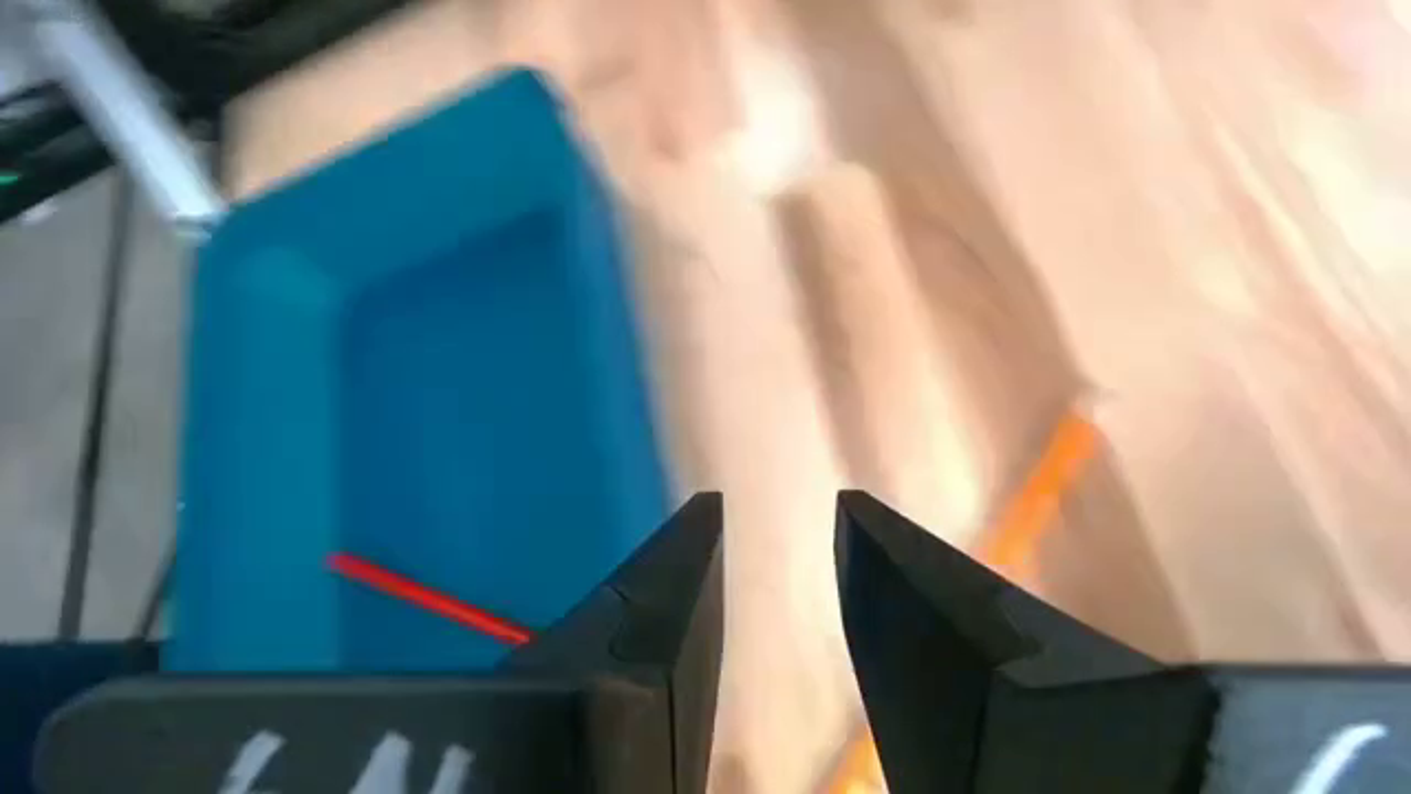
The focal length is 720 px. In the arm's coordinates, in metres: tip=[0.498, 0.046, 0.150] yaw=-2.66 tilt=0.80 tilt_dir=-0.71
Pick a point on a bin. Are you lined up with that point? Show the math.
Bin: at (397, 398)
Where the gripper would land, going straight down: (910, 604)
Offset right in the image ≈ -0.230 m
Offset up in the image ≈ 0.101 m
Image right, in the arm's axes = (cos(yaw), sin(yaw)) = (cos(-2.66), sin(-2.66)) = (-0.886, -0.463)
Image up, in the arm's axes = (-sin(yaw), cos(yaw)) = (0.463, -0.886)
Move = offset right * image right + offset up * image up = -0.230 * (-0.886, -0.463) + 0.101 * (0.463, -0.886) = (0.251, 0.017) m
New position = tip + move = (0.498, 0.046) + (0.251, 0.017) = (0.749, 0.063) m
Length of the move = sqrt(0.251^2 + 0.017^2) = 0.252 m
Lined up (within 0.02 m)? 0.252 >= 0.02, so no
